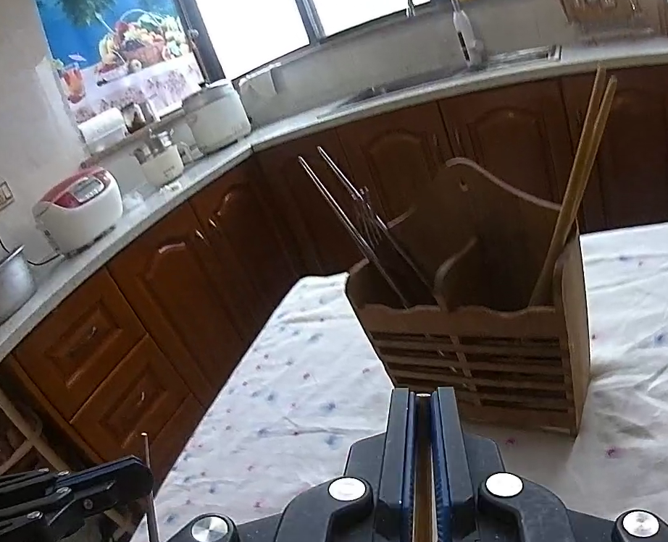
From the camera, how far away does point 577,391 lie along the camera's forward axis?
25.4cm

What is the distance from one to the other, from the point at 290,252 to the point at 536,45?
123.3 cm

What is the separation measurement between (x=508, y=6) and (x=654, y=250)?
141.3 centimetres

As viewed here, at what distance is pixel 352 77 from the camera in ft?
5.997

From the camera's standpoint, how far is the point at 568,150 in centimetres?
108.8

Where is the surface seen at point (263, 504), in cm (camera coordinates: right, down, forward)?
(-6.6, 19.1, 33.3)

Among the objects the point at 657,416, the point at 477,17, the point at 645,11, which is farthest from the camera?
the point at 477,17

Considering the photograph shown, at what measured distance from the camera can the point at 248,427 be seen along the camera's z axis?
426 mm

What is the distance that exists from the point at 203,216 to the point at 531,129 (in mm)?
1021

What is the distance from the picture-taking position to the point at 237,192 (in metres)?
1.517

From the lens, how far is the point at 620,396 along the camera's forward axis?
26.8cm

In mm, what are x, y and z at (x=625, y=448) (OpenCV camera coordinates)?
(188, 119, 232)

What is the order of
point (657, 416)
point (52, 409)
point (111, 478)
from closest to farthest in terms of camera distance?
point (111, 478), point (657, 416), point (52, 409)

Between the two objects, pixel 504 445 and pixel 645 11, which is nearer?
pixel 504 445

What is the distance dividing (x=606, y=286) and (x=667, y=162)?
92.0cm

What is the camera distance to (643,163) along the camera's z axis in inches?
39.01

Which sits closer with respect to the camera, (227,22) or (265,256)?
(265,256)

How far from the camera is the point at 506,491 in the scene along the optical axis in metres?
0.065

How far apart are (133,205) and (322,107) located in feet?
2.786

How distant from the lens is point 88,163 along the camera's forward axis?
158.0 centimetres

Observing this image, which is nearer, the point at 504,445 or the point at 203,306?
the point at 504,445

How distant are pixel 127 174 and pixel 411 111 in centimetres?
112.5

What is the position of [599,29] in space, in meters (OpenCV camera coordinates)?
(0.835, -0.826, 1.129)
